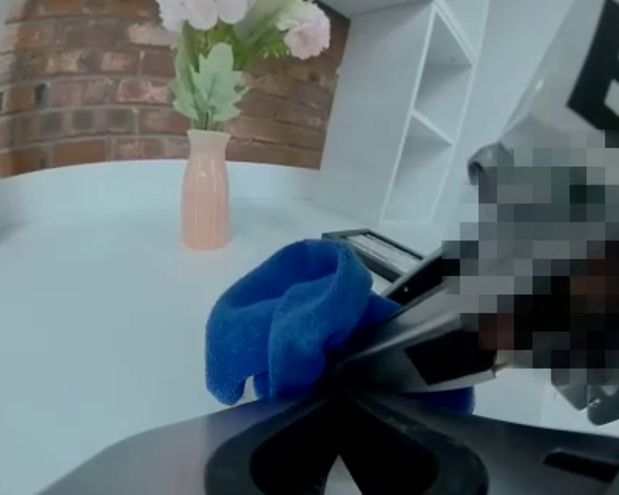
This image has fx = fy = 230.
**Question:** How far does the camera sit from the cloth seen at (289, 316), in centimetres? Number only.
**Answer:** 9.9

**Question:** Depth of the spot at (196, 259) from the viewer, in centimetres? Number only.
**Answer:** 23.6

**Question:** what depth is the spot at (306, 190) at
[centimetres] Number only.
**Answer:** 62.3

